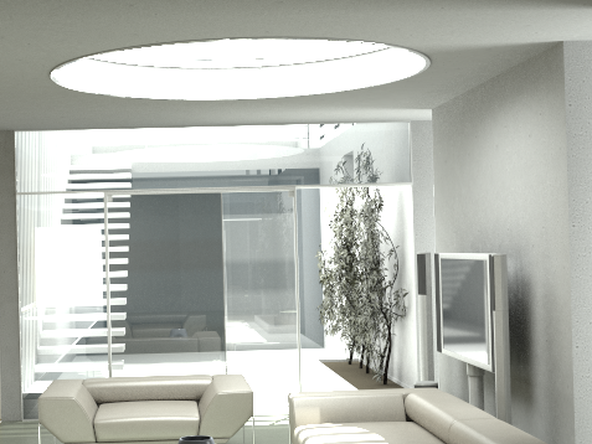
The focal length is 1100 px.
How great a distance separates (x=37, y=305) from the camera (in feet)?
33.0

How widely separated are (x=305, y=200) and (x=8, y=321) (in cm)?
722

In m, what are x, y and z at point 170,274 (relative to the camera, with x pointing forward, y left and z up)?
(10.16, 1.17, -0.49)

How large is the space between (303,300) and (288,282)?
20.5ft

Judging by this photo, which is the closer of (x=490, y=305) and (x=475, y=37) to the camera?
(x=475, y=37)

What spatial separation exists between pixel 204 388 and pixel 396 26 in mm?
3455

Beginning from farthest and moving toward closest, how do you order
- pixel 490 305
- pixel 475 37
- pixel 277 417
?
1. pixel 277 417
2. pixel 490 305
3. pixel 475 37

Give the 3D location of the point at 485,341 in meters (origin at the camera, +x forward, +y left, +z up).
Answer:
(7.44, -1.25, -0.80)

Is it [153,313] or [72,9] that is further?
[153,313]

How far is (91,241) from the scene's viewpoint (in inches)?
398

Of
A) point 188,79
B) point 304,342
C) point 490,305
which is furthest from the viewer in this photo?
point 304,342

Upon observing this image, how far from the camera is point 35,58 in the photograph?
6386 millimetres

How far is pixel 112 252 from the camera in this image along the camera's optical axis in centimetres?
1010

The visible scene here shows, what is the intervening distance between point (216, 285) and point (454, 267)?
279 cm

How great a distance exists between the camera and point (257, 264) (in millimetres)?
10259

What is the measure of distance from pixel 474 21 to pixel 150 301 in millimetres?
5156

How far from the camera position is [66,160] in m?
10.1

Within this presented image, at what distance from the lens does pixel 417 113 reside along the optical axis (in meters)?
9.94

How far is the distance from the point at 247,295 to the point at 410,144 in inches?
82.2

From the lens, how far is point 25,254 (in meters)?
10.0

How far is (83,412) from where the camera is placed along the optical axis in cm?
737

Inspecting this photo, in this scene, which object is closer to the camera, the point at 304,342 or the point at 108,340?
the point at 108,340

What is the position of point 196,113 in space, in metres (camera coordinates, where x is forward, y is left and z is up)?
(9.31, 0.84, 0.92)
